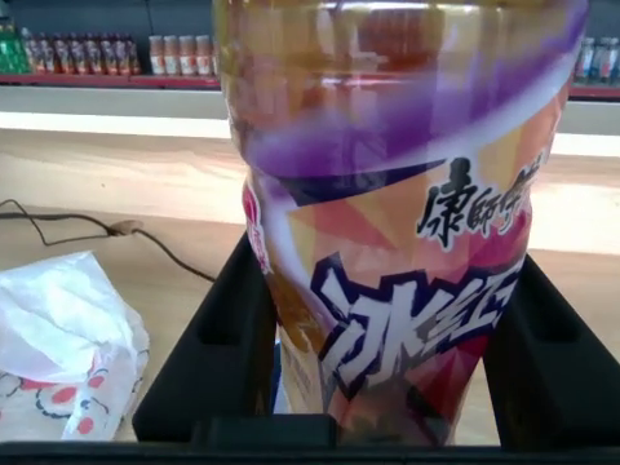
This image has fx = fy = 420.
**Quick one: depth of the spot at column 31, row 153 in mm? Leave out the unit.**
603

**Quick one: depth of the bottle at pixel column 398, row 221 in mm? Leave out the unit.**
68

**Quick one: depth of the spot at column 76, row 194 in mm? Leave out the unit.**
624

